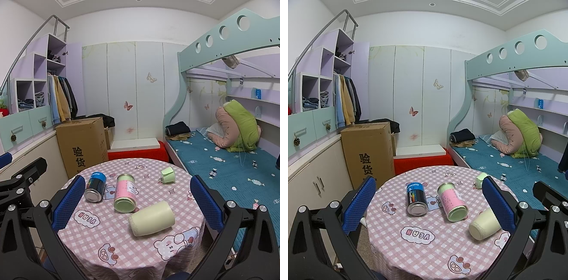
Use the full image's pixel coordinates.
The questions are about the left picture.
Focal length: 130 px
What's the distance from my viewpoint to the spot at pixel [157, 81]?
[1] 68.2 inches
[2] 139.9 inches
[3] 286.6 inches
1
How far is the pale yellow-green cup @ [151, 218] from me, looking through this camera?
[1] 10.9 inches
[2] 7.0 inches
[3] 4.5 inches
1
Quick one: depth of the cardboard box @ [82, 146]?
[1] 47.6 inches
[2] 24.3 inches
1
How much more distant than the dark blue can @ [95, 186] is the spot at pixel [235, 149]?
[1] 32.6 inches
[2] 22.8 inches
1
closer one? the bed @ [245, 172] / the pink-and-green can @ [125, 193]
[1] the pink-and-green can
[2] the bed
1
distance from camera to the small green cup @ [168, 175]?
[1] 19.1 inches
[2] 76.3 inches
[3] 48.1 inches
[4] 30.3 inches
1
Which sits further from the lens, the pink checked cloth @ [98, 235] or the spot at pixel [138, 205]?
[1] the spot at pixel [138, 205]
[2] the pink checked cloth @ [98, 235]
1
